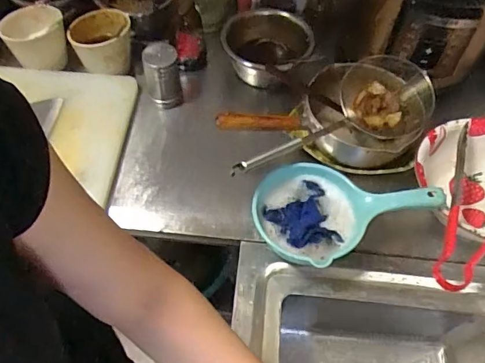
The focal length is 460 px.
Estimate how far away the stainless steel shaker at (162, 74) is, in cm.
83.2
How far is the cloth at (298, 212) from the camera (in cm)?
67.2
